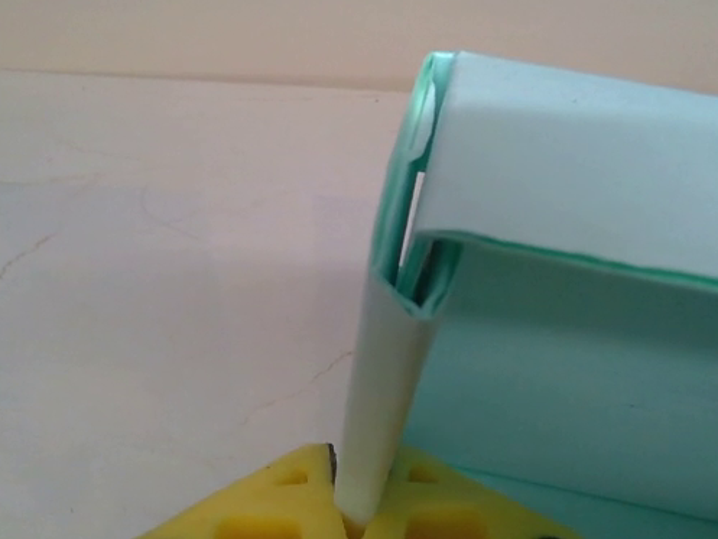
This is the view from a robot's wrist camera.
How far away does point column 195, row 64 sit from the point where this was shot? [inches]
19.9 inches
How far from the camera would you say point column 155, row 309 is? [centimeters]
31.5 centimeters
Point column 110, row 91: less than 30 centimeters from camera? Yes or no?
no
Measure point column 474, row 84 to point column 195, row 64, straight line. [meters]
0.500 meters
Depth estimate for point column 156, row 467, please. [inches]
9.8 inches
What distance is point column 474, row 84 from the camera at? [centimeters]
6.0 centimeters
